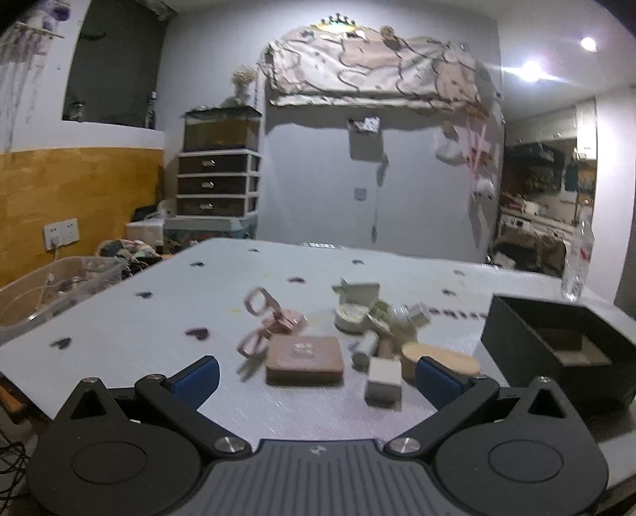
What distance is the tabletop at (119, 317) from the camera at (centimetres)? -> Roughly 34.5 centimetres
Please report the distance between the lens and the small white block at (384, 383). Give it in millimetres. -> Roughly 248 millimetres
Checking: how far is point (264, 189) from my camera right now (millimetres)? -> Roughly 1327 millimetres
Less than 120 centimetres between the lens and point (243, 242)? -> Yes
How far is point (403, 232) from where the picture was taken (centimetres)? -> Roughly 130.9 centimetres
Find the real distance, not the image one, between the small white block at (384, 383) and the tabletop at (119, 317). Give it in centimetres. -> Roughly 34.9 centimetres
